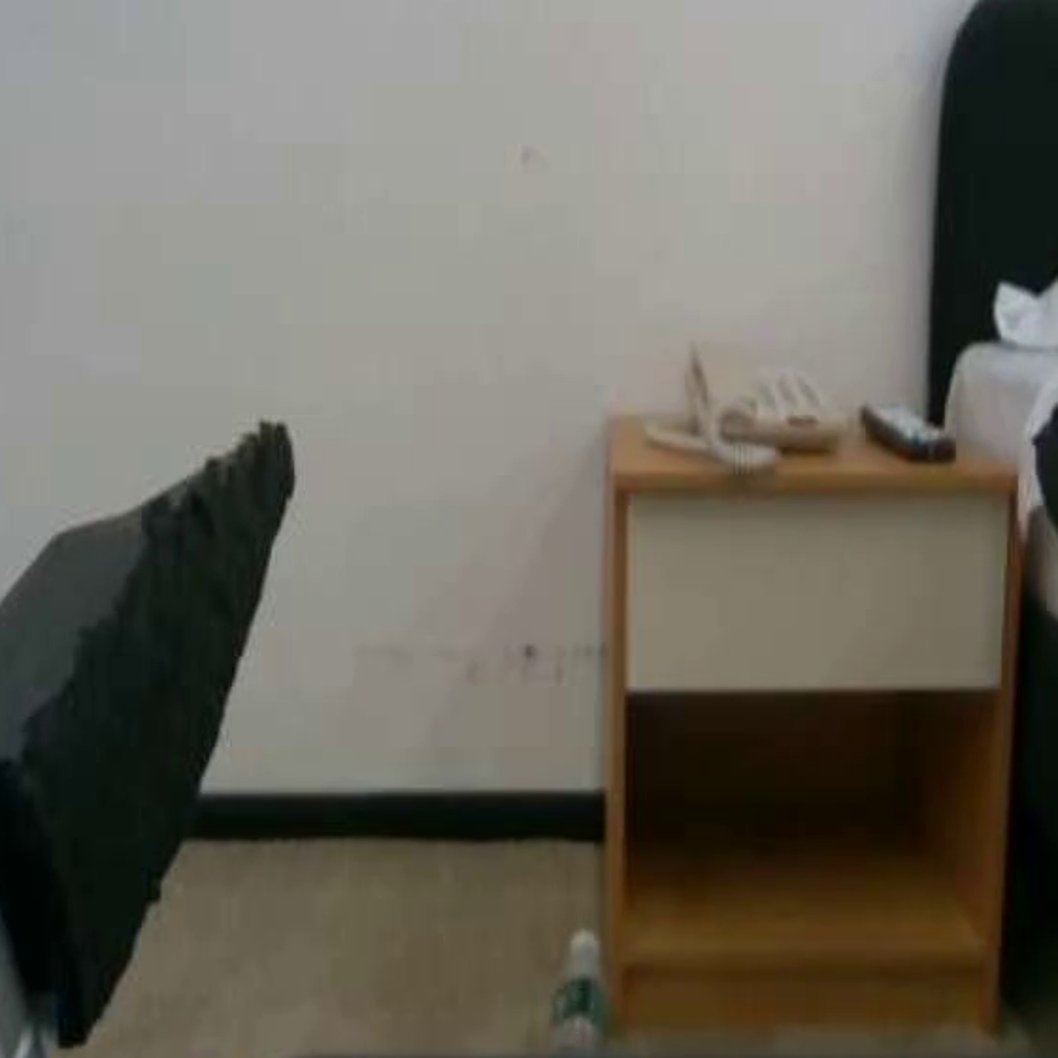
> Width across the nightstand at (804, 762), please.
About 42.0 centimeters
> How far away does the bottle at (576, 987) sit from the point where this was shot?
About 93.0 centimeters
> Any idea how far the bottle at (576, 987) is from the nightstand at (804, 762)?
About 41.6 centimeters
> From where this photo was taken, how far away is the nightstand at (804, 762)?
About 120.5 centimeters
